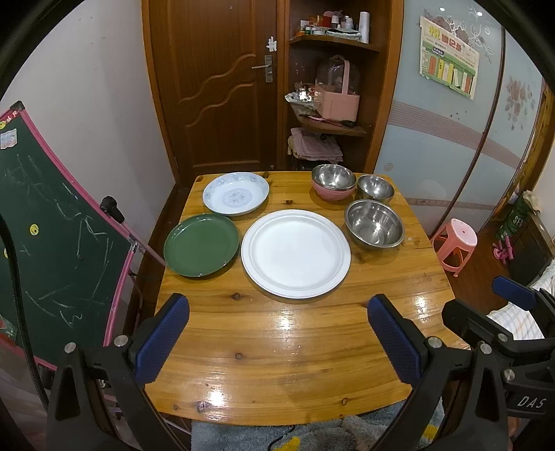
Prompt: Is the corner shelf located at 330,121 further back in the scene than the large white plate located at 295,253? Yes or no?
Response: Yes

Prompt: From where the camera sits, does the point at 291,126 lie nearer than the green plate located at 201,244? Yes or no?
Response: No

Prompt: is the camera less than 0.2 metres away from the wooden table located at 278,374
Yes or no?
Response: No

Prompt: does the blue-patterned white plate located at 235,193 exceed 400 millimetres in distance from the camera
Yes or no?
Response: Yes

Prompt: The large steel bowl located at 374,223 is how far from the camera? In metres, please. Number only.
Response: 0.48

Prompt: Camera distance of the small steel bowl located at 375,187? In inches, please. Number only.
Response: 21

